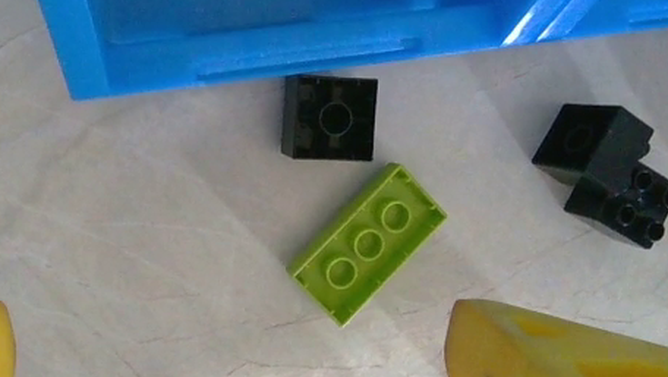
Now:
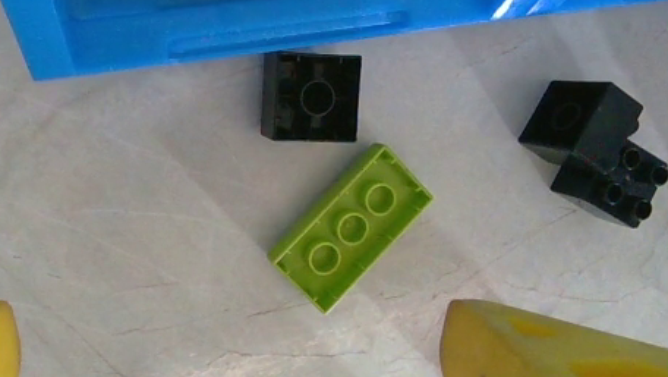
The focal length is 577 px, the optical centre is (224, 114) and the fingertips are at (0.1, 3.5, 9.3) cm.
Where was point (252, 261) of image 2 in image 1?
[272, 275]
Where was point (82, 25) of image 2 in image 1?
[117, 49]
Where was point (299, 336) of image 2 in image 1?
[317, 349]
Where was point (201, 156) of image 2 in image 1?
[224, 173]
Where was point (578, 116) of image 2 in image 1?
[589, 138]
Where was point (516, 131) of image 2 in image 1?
[529, 152]
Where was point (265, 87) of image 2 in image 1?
[286, 108]
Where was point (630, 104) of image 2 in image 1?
[641, 128]
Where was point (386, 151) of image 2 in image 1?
[401, 171]
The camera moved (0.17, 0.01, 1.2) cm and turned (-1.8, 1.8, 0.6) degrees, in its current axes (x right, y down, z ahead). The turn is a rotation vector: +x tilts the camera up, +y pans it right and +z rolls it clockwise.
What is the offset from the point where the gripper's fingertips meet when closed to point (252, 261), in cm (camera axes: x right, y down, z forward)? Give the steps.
Same point in image 1: (272, 275)
Lens distortion: small
Without the rotation = (272, 275) rotated by (1.8, -1.8, -0.6) degrees = (255, 255)
Shift in y = 255 − 261 = -6 px, too small to triangulate
Estimated depth ≈ 23.2 cm
Right of the camera = (x − centre x) × depth / focal length = (252 − 224) × 23.2 / 577 = 1.1 cm
Down from the camera = (y − centre y) × depth / focal length = (261 − 114) × 23.2 / 577 = 5.9 cm
Offset = (right, down, depth) − fingertips = (1.1, 5.9, 23.2) − (0.1, 3.5, 9.3) = (1.0, 2.4, 13.9) cm
Is that point where the fingertips would close? no
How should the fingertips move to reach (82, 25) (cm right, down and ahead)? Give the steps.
Same point in image 1: (117, 49)
Lens distortion: small
Without the rotation = (117, 49) rotated by (1.8, -1.8, -0.6) degrees = (97, 31)
Shift in x = 97 − 82 = 15 px
Pixels from centre = 97 − 224 = -127 px
Depth = (focal length × move right − pixels from centre × move ahead) / shift = (577 × 0.17 − (-127) × 1.2) / 15 = (98.09 − (-152.4)) / 15 = 250.49 / 15 = 16.7 cm
Right of the camera = (x − centre x) × depth / focal length = (82 − 224) × 16.7 / 577 = -4.1 cm
Down from the camera = (y − centre y) × depth / focal length = (25 − 114) × 16.7 / 577 = -2.6 cm
Offset = (right, down, depth) − fingertips = (-4.1, -2.6, 16.7) − (0.1, 3.5, 9.3) = (-4.2, -6.1, 7.4) cm
Is that point where the fingertips would close? no
